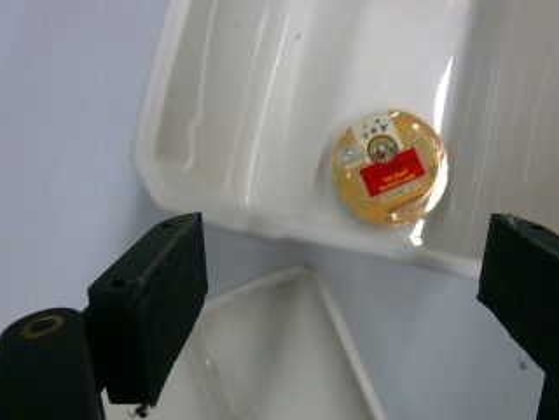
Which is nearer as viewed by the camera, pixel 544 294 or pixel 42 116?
pixel 544 294

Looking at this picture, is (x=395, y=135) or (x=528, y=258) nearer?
(x=528, y=258)

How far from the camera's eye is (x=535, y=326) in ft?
0.254

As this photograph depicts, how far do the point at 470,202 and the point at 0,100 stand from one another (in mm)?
323

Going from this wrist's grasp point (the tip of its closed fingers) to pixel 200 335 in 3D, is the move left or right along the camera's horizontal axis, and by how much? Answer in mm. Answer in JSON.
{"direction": "left", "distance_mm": 69}

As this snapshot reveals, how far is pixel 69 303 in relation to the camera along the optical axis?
256mm

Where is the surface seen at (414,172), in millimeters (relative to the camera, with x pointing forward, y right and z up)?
(231, 85, 24)

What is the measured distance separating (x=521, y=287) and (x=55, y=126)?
11.28 inches

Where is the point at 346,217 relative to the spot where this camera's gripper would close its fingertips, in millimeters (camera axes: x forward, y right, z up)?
(135, 25, 2)

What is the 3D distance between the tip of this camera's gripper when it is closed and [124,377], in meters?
0.066

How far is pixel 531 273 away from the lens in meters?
0.079

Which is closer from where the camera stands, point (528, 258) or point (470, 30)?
point (528, 258)

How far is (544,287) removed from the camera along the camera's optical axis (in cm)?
7.5

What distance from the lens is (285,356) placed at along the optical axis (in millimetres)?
242

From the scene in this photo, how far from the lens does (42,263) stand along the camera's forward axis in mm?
260

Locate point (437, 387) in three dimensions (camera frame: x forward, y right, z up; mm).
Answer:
(233, 101, -113)

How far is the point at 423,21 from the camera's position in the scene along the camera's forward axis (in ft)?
0.834

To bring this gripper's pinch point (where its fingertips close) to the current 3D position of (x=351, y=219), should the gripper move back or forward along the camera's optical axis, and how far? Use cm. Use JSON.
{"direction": "forward", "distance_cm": 13.4}

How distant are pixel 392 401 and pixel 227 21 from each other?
272 mm

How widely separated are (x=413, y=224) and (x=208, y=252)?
0.442 feet

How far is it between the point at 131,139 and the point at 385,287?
0.632ft

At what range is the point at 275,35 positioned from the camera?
261 mm

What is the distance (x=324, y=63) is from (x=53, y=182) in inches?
7.79

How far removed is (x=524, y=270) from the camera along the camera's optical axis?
81 mm

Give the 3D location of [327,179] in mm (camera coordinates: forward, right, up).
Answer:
(250, 32, 20)
